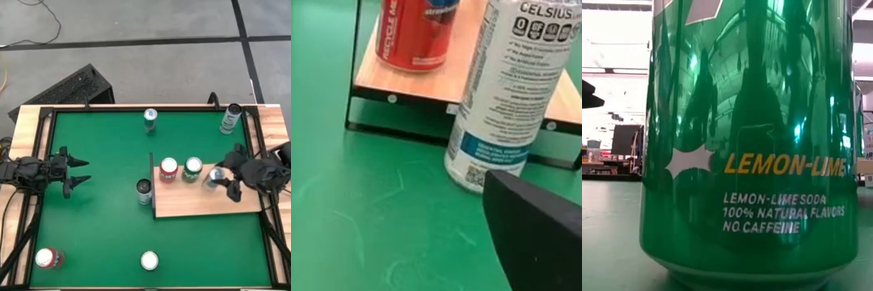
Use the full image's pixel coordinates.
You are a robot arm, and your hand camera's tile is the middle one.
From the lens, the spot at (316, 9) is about 57.7 cm away.
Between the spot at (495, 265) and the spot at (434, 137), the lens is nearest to the spot at (495, 265).
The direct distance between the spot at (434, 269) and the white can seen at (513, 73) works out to 13.0 cm.
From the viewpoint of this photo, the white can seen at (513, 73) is 27.1 cm away.
